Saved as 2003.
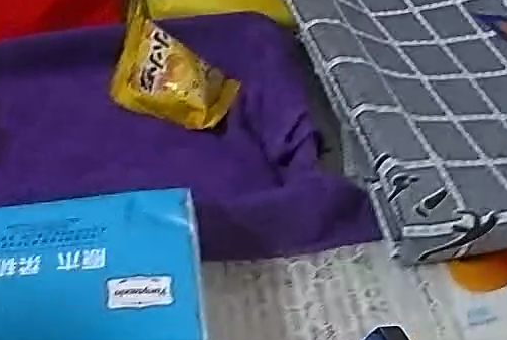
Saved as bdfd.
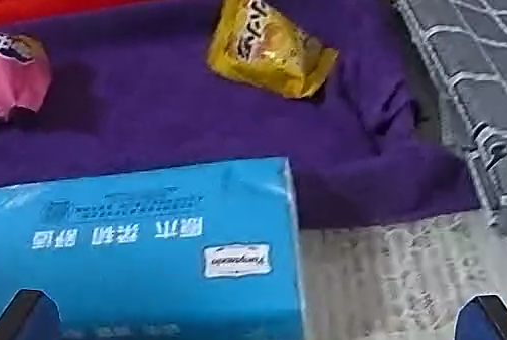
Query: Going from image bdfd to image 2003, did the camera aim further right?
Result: yes
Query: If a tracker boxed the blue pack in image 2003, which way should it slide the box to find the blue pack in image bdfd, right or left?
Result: right
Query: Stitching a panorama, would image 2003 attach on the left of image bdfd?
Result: no
